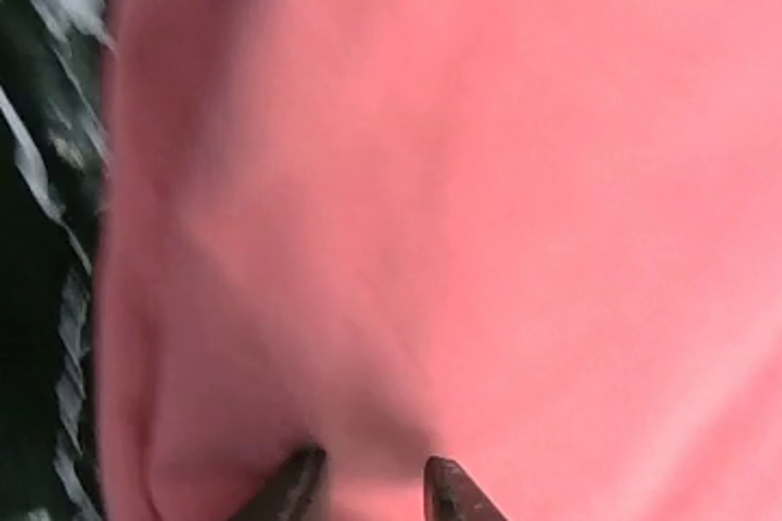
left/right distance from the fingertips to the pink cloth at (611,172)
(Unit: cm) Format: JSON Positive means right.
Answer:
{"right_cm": 4.6}
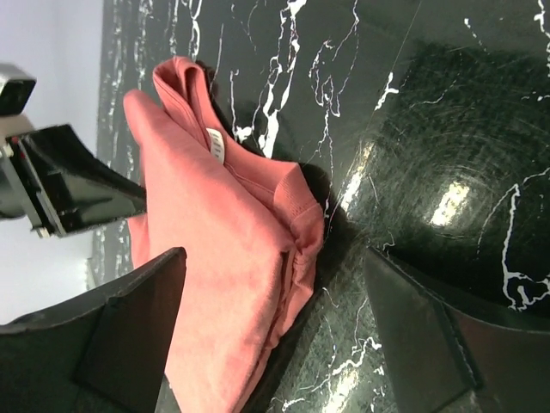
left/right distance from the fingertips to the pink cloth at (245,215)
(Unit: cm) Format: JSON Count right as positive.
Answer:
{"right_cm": -1.6}
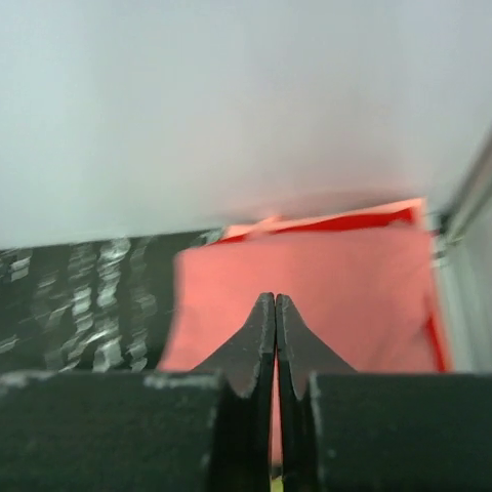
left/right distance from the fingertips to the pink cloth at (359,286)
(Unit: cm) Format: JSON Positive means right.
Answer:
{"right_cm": 7.8}
